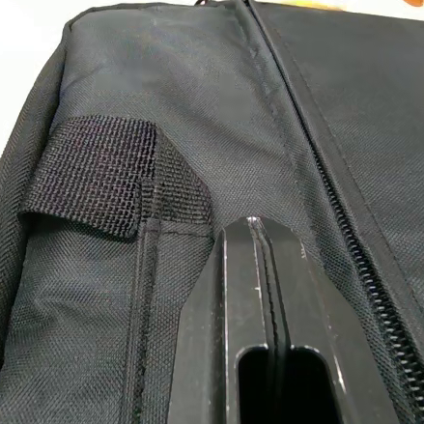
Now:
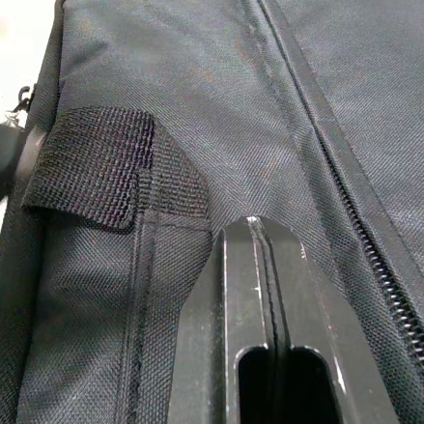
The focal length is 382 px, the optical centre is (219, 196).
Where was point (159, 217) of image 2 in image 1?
[162, 225]
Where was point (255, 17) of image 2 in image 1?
[256, 43]
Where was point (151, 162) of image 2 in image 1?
[153, 171]
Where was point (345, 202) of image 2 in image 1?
[340, 222]
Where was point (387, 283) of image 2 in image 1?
[380, 296]
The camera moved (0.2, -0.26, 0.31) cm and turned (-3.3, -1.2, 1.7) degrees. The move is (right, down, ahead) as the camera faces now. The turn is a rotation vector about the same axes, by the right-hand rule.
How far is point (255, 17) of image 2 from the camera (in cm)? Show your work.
Match in image 1: (256, 43)
Lens distortion: small
Corrected for the turn = (256, 43) rotated by (3.3, 1.2, -1.7) degrees = (260, 15)
Shift in x = 260 - 255 = 5 px, too small to triangulate
Depth by eye ~ 16.1 cm
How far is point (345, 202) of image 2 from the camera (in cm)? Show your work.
Match in image 1: (340, 222)
Lens distortion: small
Corrected for the turn = (340, 222) rotated by (3.3, 1.2, -1.7) degrees = (349, 196)
Shift in y = 196 - 202 = -6 px, too small to triangulate
Depth by eye ~ 10.2 cm
